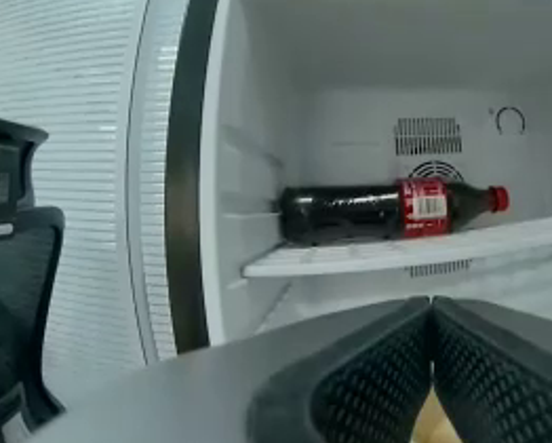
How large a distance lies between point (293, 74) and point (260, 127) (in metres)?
0.115

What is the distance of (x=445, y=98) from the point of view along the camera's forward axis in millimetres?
340

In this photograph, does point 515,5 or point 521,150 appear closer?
point 515,5

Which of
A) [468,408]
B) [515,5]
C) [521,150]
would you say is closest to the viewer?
[468,408]

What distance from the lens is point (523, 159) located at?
32.2 centimetres

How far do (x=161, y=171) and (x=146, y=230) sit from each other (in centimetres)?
14.0

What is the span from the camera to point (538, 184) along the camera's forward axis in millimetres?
319

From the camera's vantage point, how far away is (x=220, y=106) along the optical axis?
189 millimetres

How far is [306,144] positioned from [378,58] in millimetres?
139

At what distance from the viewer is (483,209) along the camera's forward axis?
29.1cm

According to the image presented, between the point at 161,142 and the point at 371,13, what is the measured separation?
65.4 cm

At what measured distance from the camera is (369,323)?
0.320ft

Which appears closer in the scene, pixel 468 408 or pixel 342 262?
pixel 468 408

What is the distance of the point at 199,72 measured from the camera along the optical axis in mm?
187

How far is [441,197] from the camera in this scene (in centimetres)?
27.9

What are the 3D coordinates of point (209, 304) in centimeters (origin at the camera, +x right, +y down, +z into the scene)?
(-3.7, 4.6, 19.3)

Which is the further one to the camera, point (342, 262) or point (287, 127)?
point (287, 127)

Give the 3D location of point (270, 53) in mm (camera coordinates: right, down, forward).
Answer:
(-13, -139, 259)

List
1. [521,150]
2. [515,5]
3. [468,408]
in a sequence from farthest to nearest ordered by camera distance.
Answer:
[521,150]
[515,5]
[468,408]

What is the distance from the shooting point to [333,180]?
0.378 metres

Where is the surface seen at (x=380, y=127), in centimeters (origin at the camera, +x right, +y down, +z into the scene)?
(12.0, -11.2, 36.2)

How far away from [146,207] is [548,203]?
80.9 centimetres

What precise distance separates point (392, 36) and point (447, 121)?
162 mm
